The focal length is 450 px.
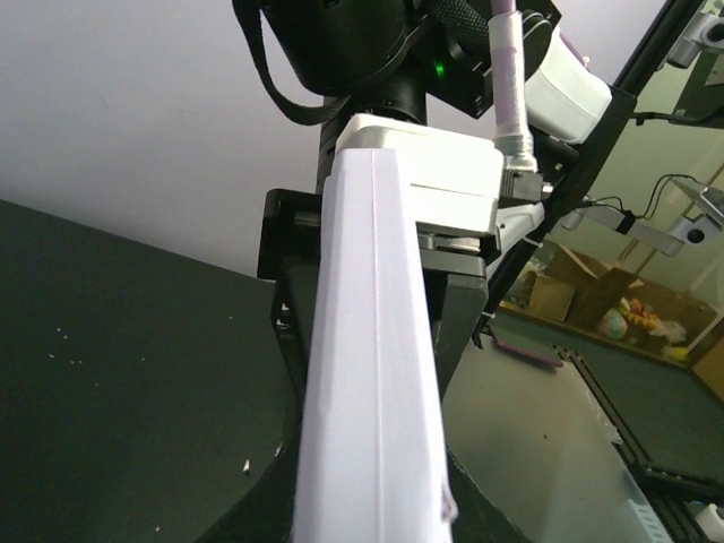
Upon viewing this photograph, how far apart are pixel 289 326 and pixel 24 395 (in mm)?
366

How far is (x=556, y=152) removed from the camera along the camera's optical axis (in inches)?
16.08

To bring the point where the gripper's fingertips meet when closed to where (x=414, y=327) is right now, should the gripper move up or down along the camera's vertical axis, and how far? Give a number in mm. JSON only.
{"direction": "up", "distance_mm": 25}

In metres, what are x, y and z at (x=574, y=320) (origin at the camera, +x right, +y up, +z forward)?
(1.527, -0.332, 3.202)

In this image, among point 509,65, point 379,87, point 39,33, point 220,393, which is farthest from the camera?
point 39,33

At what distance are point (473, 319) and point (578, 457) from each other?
0.614m

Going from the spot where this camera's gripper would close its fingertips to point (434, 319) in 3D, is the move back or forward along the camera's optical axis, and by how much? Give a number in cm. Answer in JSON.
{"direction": "forward", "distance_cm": 8.0}

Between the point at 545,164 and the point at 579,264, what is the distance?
9.351ft

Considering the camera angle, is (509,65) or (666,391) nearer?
(509,65)

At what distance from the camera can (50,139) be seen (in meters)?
0.654

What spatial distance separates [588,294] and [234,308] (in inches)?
119.21

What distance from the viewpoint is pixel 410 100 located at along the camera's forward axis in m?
0.219

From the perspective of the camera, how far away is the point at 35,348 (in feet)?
1.495

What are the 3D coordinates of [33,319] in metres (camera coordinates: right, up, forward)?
(-0.364, -0.049, 0.485)

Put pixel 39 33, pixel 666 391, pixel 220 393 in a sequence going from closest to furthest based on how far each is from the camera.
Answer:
pixel 220 393, pixel 39 33, pixel 666 391

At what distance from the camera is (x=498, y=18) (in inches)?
5.35

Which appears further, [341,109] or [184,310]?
[184,310]

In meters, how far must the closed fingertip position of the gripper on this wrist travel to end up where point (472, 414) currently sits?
0.601

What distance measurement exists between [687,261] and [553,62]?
3.447m

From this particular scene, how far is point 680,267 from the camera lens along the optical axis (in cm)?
305.1

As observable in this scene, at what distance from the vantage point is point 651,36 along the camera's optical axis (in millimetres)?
611

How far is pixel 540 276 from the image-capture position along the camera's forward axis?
297.8cm

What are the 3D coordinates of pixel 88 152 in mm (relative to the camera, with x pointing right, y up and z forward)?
(-416, 186, 667)

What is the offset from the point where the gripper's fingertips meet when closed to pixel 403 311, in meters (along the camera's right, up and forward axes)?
(0.005, 0.028, -0.029)

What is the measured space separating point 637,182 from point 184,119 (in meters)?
2.676

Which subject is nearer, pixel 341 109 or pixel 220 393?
pixel 341 109

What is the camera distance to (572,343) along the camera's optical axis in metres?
3.015
